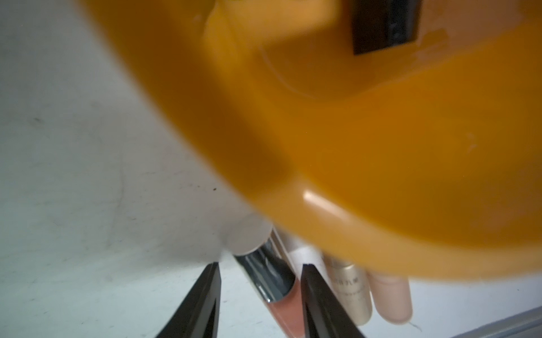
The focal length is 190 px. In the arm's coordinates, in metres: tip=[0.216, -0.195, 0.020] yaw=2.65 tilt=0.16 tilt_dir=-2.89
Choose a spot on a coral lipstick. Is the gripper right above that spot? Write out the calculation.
Coral lipstick: pixel (275, 281)
Going straight down, the gripper lands at: (267, 273)
Gap right in the picture ~ 0.002 m
Gap up in the picture ~ 0.009 m, after correcting for the viewing angle (in raw pixels, the point is below the landing spot)
Picture right, in the arm's axes = (cos(yaw), sin(yaw)) = (cos(2.65), sin(2.65)) = (-0.882, 0.472)
Picture up, in the arm's axes = (-sin(yaw), cos(yaw)) = (-0.472, -0.882)
Move = gap right * picture right + gap up * picture up = 0.002 * (-0.882, 0.472) + 0.009 * (-0.472, -0.882) = (-0.006, -0.007) m
Goal = tip + move = (0.216, -0.195) + (-0.006, -0.007) = (0.210, -0.202) m
Length of the move = sqrt((-0.006)**2 + (-0.007)**2) = 0.009 m
Lined up (within 0.02 m)? 0.009 < 0.02, so yes
